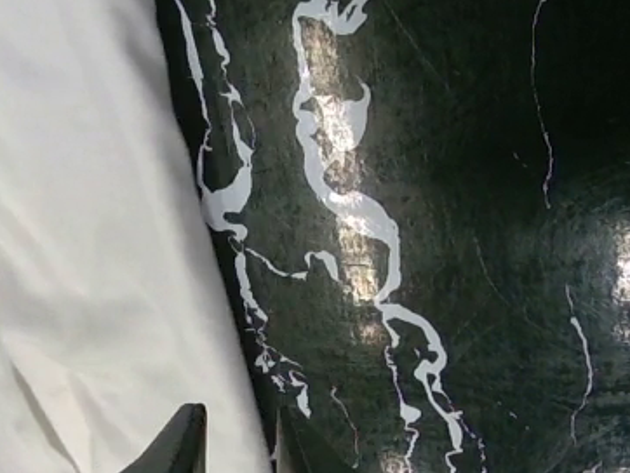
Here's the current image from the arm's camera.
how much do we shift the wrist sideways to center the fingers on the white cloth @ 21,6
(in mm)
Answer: left 67
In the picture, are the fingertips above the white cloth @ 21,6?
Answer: no
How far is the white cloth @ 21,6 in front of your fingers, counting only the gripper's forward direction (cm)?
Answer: 13.1
